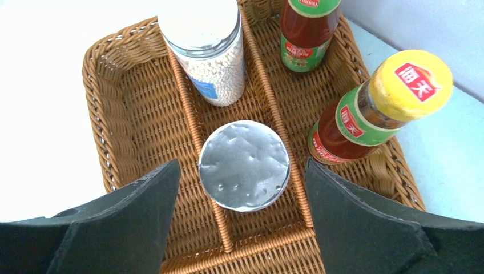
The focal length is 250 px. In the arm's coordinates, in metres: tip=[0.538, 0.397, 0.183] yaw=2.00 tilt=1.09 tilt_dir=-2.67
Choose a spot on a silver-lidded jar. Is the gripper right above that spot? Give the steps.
Silver-lidded jar: pixel (244, 165)
Going straight down, the gripper lands at: (241, 165)
Offset right in the picture ≈ 0.002 m
Offset up in the picture ≈ -0.001 m
Picture right, in the arm's axes = (cos(yaw), sin(yaw)) = (cos(2.00), sin(2.00)) = (-0.416, 0.909)
Picture up, in the arm's axes = (-sin(yaw), cos(yaw)) = (-0.909, -0.416)
Move = offset right · picture right + offset up · picture up = 0.002 · (-0.416, 0.909) + (-0.001) · (-0.909, -0.416) = (0.000, 0.002) m
New position = tip + move = (0.538, 0.397) + (0.000, 0.002) = (0.538, 0.399) m
Length of the move = √(0.000² + 0.002²) = 0.002 m
Lined up (within 0.02 m)? 0.002 < 0.02, so yes
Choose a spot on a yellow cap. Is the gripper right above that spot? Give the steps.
Yellow cap: pixel (410, 82)
Going straight down, the gripper lands at: (241, 165)
Offset right in the picture ≈ 0.082 m
Offset up in the picture ≈ 0.034 m
Picture right, in the arm's axes = (cos(yaw), sin(yaw)) = (cos(2.00), sin(2.00)) = (-0.416, 0.909)
Picture up, in the arm's axes = (-sin(yaw), cos(yaw)) = (-0.909, -0.416)
Move = offset right · picture right + offset up · picture up = 0.082 · (-0.416, 0.909) + 0.034 · (-0.909, -0.416) = (-0.065, 0.060) m
New position = tip + move = (0.538, 0.397) + (-0.065, 0.060) = (0.473, 0.457) m
Length of the move = √((-0.065)² + 0.060²) = 0.088 m
Lined up (within 0.02 m)? 0.088 ≥ 0.02, so no
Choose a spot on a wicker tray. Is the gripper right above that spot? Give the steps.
Wicker tray: pixel (155, 121)
Going straight down, the gripper lands at: (241, 165)
Offset right in the picture ≈ -0.123 m
Offset up in the picture ≈ 0.067 m
Picture right, in the arm's axes = (cos(yaw), sin(yaw)) = (cos(2.00), sin(2.00)) = (-0.416, 0.909)
Picture up, in the arm's axes = (-sin(yaw), cos(yaw)) = (-0.909, -0.416)
Move = offset right · picture right + offset up · picture up = -0.123 · (-0.416, 0.909) + 0.067 · (-0.909, -0.416) = (-0.010, -0.140) m
New position = tip + move = (0.538, 0.397) + (-0.010, -0.140) = (0.528, 0.257) m
Length of the move = √((-0.010)² + (-0.140)²) = 0.140 m
Lined up (within 0.02 m)? 0.140 ≥ 0.02, so no
